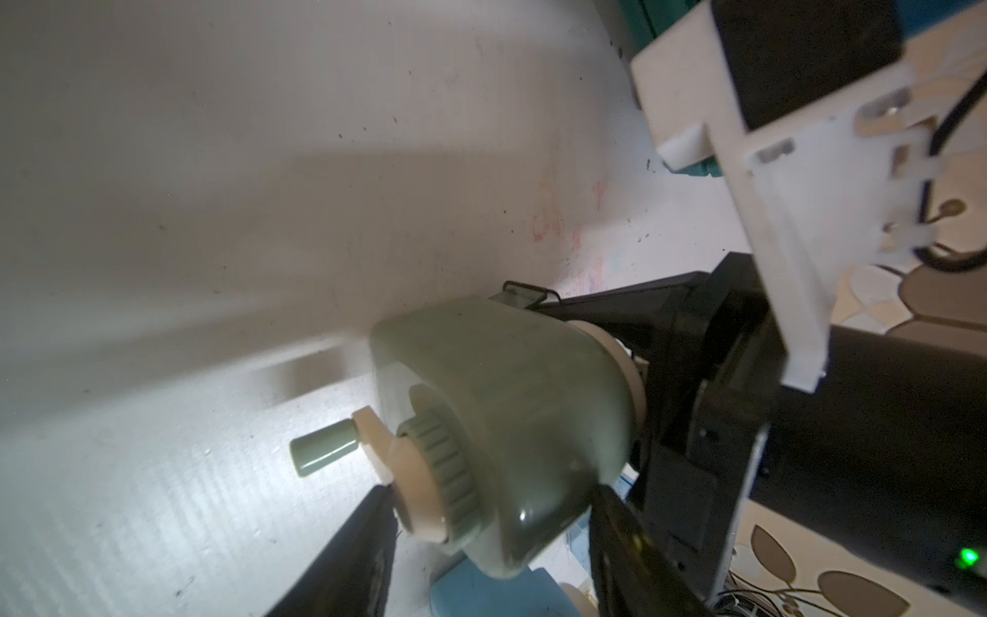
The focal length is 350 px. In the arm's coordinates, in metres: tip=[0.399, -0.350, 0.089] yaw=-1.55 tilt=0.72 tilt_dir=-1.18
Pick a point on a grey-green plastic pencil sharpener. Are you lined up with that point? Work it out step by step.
Grey-green plastic pencil sharpener: at (506, 400)
Spot straight below the gripper: (491, 502)
Offset right in the picture ≈ 0.001 m
Offset up in the picture ≈ 0.031 m
Picture right, in the arm's axes = (cos(yaw), sin(yaw)) = (cos(-1.55), sin(-1.55)) = (0.021, -1.000)
Picture up, in the arm's axes = (-sin(yaw), cos(yaw)) = (1.000, 0.021)
Move = offset right * picture right + offset up * picture up = 0.001 * (0.021, -1.000) + 0.031 * (1.000, 0.021) = (0.031, 0.000) m
Target = tip + move = (0.399, -0.350) + (0.031, 0.000) = (0.430, -0.350) m
Distance to move = sqrt(0.031^2 + 0.000^2) = 0.031 m
Lined up (within 0.02 m)? 0.031 >= 0.02, so no
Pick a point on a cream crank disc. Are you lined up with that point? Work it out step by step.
Cream crank disc: at (421, 479)
Spot straight below the gripper: (491, 502)
Offset right in the picture ≈ -0.020 m
Offset up in the picture ≈ 0.016 m
Picture right, in the arm's axes = (cos(yaw), sin(yaw)) = (cos(-1.55), sin(-1.55)) = (0.021, -1.000)
Picture up, in the arm's axes = (-sin(yaw), cos(yaw)) = (1.000, 0.021)
Move = offset right * picture right + offset up * picture up = -0.020 * (0.021, -1.000) + 0.016 * (1.000, 0.021) = (0.016, 0.020) m
Target = tip + move = (0.399, -0.350) + (0.016, 0.020) = (0.415, -0.330) m
Distance to move = sqrt(0.016^2 + 0.020^2) = 0.026 m
Lined up (within 0.02 m)? 0.026 >= 0.02, so no
